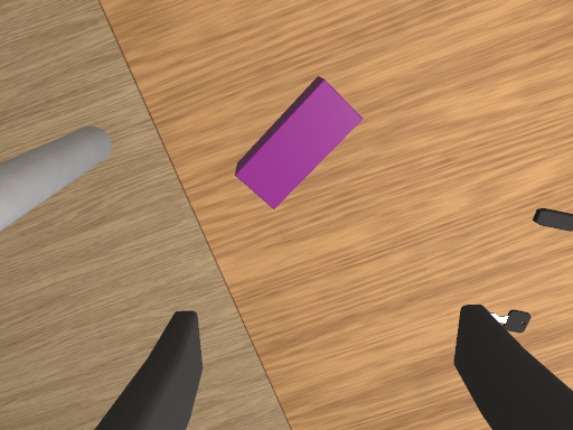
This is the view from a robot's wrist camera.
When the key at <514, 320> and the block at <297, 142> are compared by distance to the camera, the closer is the block.
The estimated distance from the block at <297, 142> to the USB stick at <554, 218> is 25.7 cm.
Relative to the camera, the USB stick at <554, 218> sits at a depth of 42.6 cm.
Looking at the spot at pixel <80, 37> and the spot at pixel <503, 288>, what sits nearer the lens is the spot at pixel <503, 288>.
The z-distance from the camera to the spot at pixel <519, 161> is 41.5 cm.
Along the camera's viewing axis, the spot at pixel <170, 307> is 131.7 cm out.
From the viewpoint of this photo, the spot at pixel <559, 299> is 46.7 cm away.
